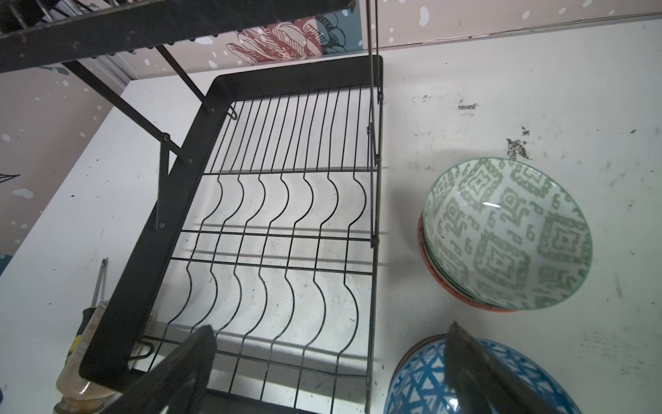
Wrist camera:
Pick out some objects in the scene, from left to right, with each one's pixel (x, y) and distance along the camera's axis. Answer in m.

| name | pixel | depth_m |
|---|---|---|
| clear plastic bottle | [81, 395] | 0.251 |
| black dish rack | [261, 229] | 0.319 |
| blue patterned bowl | [418, 385] | 0.148 |
| orange bowl | [438, 274] | 0.205 |
| green patterned bowl | [504, 231] | 0.223 |

